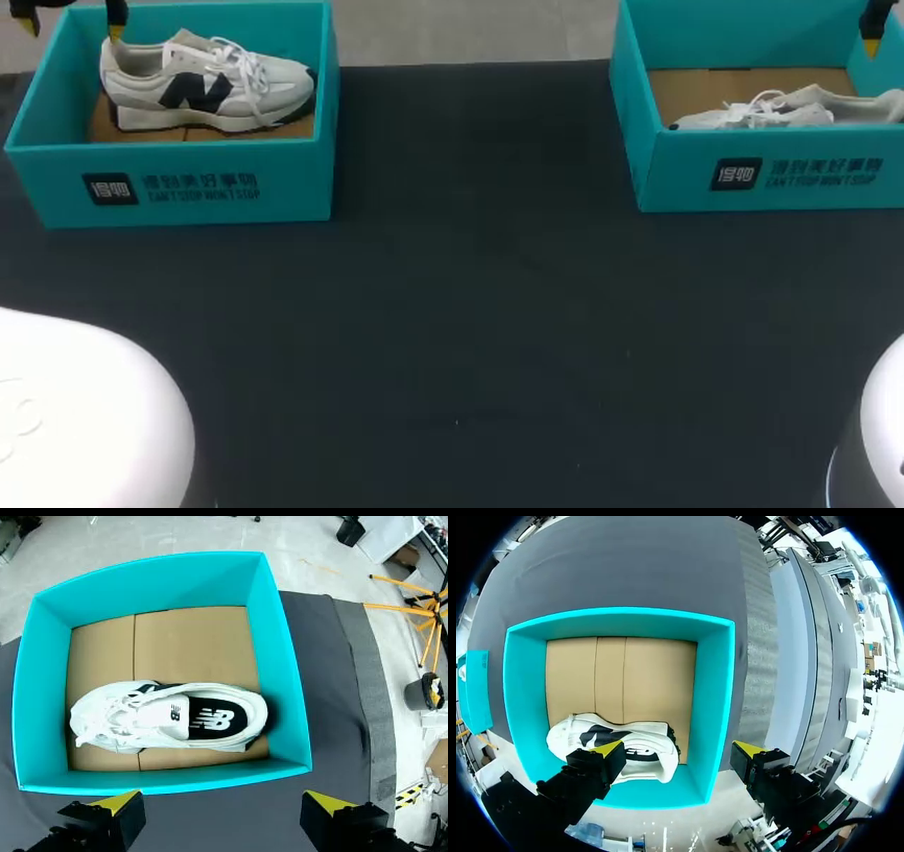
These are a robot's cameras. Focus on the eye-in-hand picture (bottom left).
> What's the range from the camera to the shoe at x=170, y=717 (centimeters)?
Approximately 25.1 centimeters.
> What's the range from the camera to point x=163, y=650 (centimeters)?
Approximately 36.7 centimeters.
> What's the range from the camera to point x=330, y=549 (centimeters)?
Approximately 159.1 centimeters.
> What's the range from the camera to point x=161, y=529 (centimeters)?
Approximately 141.5 centimeters.
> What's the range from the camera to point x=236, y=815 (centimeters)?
Approximately 31.1 centimeters.
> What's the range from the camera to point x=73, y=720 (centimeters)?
Approximately 27.0 centimeters.
